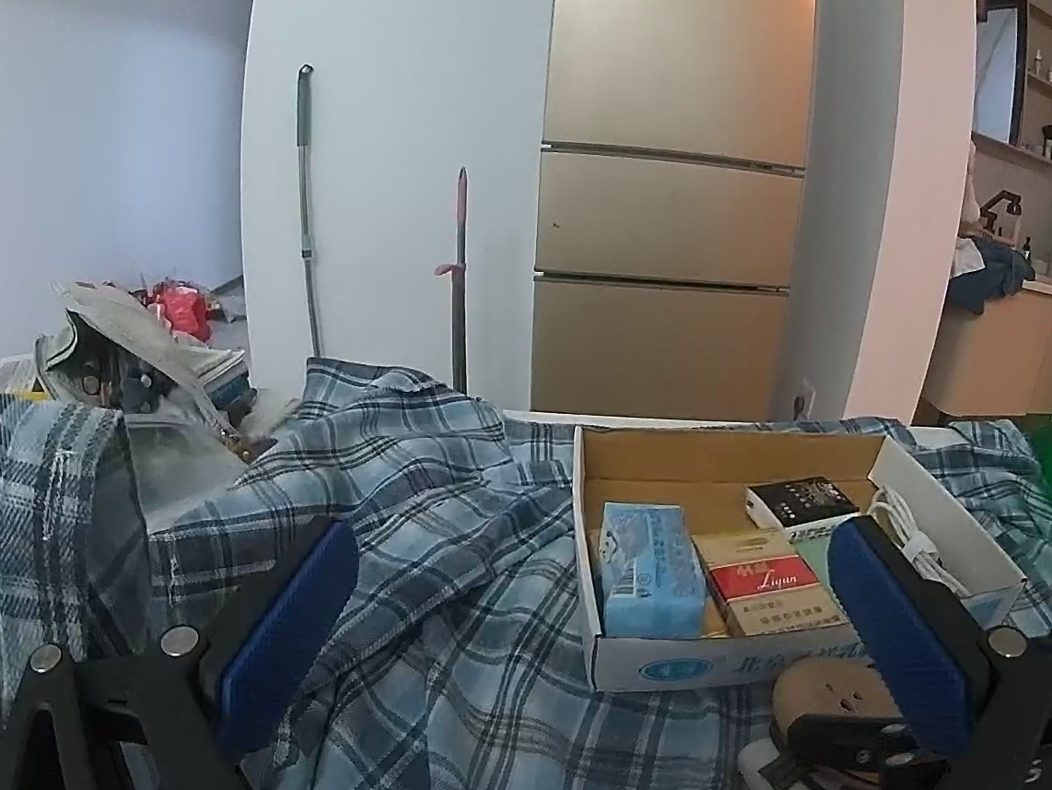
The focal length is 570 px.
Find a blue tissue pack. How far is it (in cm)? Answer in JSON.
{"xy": [653, 587], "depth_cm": 22.1}
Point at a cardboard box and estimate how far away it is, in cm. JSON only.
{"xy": [699, 471], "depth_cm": 38.5}
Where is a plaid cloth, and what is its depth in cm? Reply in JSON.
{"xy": [449, 771], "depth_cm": 15.9}
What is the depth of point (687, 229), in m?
1.064
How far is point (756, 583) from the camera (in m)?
0.259
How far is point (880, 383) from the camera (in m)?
1.310
